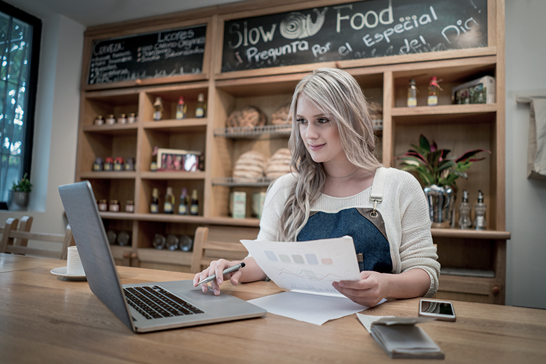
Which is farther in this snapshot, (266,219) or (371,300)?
(266,219)

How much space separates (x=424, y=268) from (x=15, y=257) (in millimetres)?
1510

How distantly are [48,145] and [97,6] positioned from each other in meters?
1.13

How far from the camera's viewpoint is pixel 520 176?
7.57 feet

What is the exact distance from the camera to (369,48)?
2.36 metres

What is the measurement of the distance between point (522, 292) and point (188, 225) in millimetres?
2316

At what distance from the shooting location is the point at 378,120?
2.35m

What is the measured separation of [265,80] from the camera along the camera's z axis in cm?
256

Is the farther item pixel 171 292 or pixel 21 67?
pixel 21 67

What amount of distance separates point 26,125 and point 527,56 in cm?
358

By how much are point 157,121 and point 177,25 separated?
75 cm

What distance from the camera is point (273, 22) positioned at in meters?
2.62

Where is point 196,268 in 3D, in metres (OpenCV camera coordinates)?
(-0.31, 0.35, 1.52)

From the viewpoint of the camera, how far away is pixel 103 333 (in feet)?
2.08

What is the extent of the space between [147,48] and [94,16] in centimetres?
49

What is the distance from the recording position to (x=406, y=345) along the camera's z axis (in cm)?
57

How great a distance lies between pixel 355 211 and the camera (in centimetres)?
119

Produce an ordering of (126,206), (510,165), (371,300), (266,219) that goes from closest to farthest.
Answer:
(371,300) → (266,219) → (510,165) → (126,206)

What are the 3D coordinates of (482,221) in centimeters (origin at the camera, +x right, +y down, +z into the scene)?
(118, 22, 213)

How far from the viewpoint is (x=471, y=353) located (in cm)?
57

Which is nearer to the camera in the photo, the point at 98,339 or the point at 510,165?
the point at 98,339

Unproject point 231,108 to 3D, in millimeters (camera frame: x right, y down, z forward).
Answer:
(-319, -572, 2930)

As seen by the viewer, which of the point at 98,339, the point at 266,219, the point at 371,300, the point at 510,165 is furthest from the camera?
the point at 510,165
